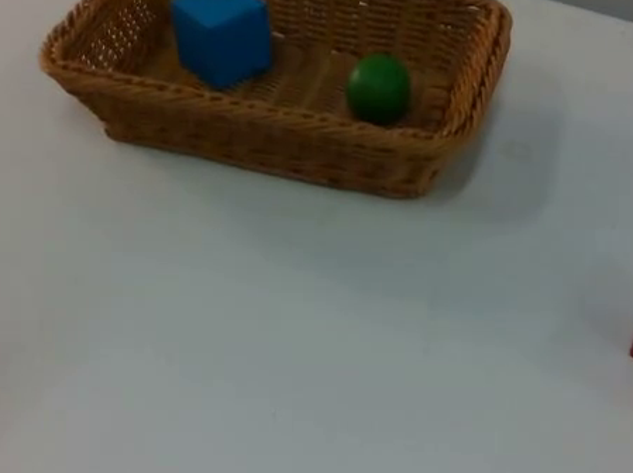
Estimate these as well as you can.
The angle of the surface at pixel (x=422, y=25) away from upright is 19 deg.
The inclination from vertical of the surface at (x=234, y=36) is 0 deg.
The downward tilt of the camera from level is 44 deg.
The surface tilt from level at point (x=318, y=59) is 1 deg.
